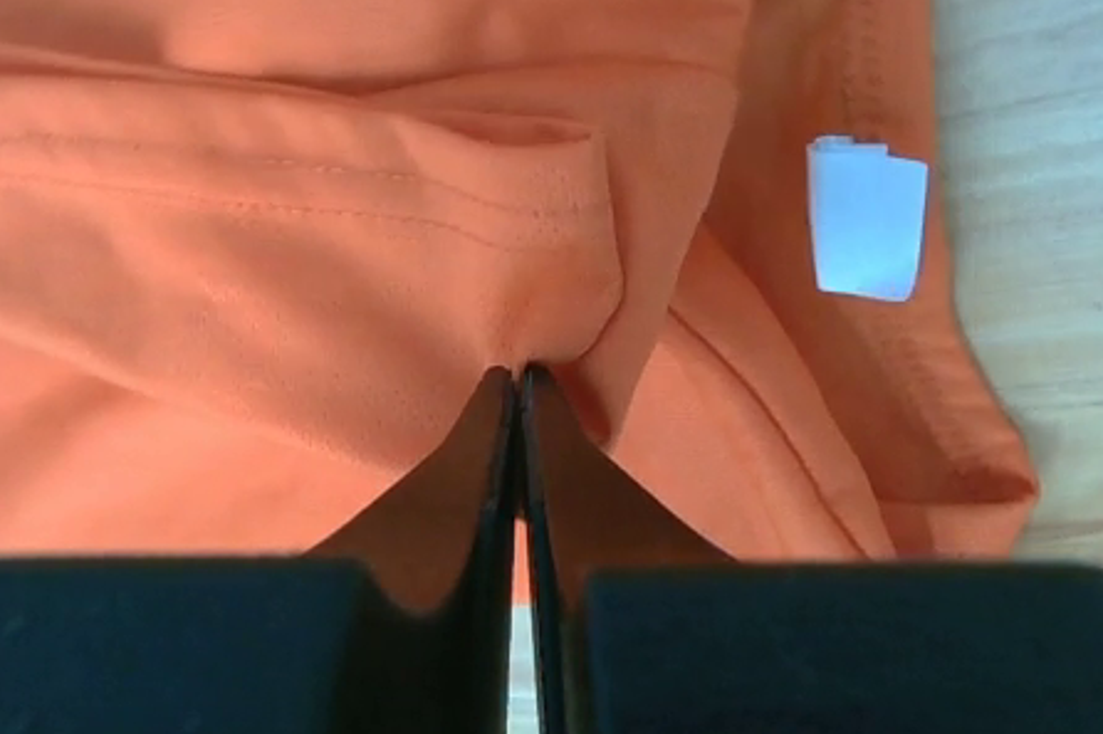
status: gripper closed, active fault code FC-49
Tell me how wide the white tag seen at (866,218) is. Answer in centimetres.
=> Probably around 1.8 cm.
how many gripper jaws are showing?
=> there are two gripper jaws.
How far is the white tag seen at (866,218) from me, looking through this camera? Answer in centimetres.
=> Somewhere near 15.6 cm.
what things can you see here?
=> orange fabric, a small white tag, gripper jaws, a light wooden surface
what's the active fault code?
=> FC-49
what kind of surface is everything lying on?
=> it looks like a light, wood-grain surface.
